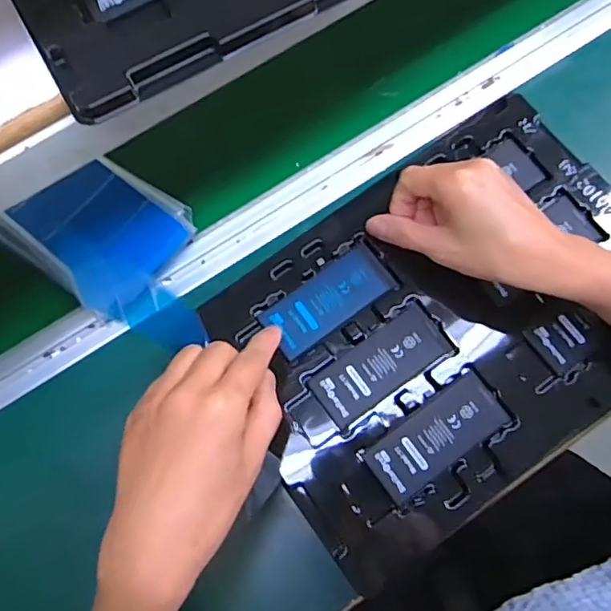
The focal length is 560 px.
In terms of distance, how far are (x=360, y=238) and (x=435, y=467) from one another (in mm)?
174

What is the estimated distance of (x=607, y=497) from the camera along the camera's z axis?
54.9cm

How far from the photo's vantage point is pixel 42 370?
0.507 m

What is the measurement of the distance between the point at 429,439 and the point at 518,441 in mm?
61

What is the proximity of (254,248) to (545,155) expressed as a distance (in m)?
0.263

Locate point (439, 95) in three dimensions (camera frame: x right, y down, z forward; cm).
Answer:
(13.8, -21.5, 57.4)

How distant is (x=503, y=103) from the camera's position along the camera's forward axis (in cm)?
46.0

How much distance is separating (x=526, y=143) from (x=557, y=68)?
0.198m

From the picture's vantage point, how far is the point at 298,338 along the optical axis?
16.14 inches

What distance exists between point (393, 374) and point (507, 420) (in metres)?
0.084

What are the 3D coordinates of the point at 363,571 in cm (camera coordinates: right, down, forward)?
(3.8, 17.5, 36.8)

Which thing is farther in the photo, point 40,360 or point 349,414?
point 40,360

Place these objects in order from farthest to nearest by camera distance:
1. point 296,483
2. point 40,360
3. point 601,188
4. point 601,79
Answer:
point 601,79, point 40,360, point 601,188, point 296,483

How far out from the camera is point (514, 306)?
0.420 m

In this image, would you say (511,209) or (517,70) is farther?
(517,70)

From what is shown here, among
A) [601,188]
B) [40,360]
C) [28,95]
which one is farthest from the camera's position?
[40,360]

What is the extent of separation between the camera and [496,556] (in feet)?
1.868

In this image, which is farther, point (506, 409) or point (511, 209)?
point (506, 409)

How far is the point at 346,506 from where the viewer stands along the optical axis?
378 mm

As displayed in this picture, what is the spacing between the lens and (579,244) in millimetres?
366

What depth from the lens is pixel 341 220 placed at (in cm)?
42.7

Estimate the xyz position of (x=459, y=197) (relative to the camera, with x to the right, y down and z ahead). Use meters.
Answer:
(0.098, -0.069, 0.356)
